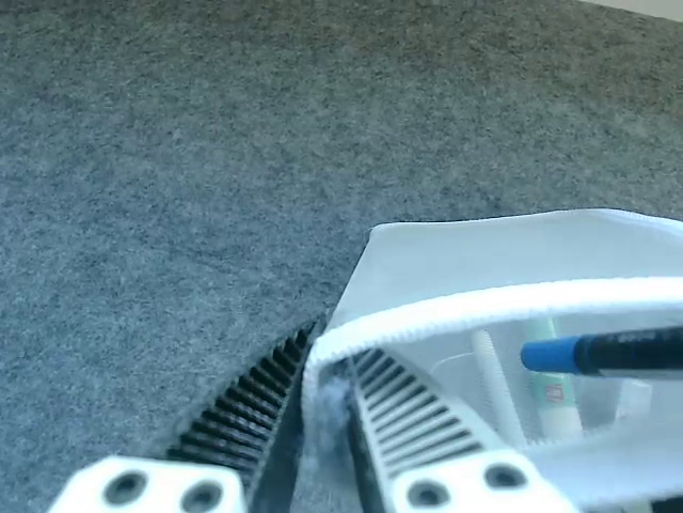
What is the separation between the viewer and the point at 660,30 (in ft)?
1.167

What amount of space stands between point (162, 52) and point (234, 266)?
17.3cm

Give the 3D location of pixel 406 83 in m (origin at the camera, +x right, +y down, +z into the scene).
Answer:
(0.046, -0.119, 0.336)

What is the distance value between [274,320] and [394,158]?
0.129 meters

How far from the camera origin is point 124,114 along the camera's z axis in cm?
32.4

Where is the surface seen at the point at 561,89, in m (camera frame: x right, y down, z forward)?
(0.154, -0.115, 0.335)

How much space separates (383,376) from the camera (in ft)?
0.334

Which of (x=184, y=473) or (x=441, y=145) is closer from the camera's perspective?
(x=184, y=473)

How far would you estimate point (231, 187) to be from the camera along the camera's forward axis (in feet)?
1.001

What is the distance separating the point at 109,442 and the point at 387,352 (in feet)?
0.679

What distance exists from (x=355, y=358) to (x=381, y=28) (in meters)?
0.314

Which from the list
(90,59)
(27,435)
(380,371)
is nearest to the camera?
(380,371)

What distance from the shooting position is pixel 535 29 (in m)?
0.355

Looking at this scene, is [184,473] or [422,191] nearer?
[184,473]

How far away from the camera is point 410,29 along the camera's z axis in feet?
1.162

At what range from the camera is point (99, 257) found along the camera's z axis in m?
0.287

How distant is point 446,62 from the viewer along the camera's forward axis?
34.3cm
